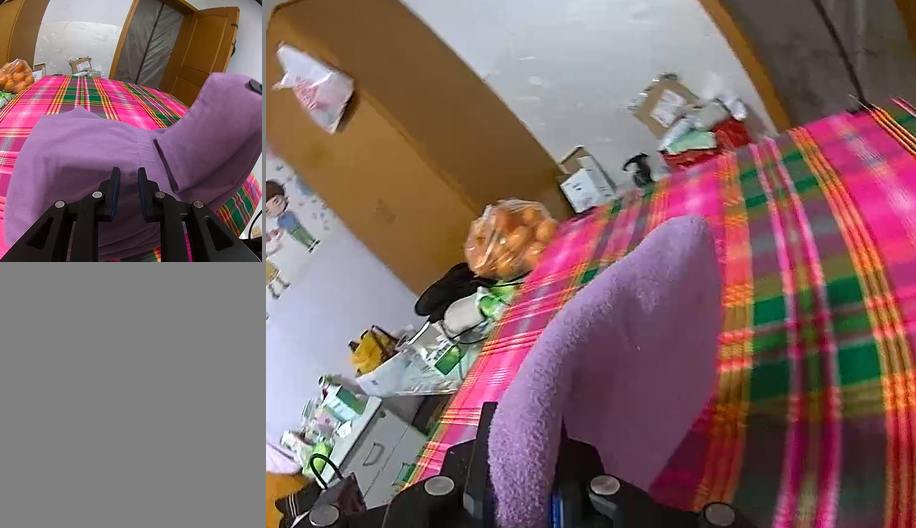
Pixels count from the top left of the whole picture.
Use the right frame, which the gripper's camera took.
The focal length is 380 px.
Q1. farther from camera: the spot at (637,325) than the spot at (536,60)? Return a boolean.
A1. False

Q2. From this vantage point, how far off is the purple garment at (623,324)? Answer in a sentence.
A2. The image puts the purple garment at (623,324) at a depth of 123 millimetres.

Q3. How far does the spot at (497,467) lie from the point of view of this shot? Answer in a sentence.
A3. In this image, the depth of the spot at (497,467) is roughly 74 millimetres.

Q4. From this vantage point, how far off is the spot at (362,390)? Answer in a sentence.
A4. The spot at (362,390) is at a depth of 1383 millimetres.

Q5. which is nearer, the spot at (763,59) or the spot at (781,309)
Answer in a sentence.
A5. When the spot at (763,59) and the spot at (781,309) are compared by distance to the camera, the closer is the spot at (781,309).

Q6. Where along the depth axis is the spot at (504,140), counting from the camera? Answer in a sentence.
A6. The spot at (504,140) appears at a camera distance of 1487 millimetres.

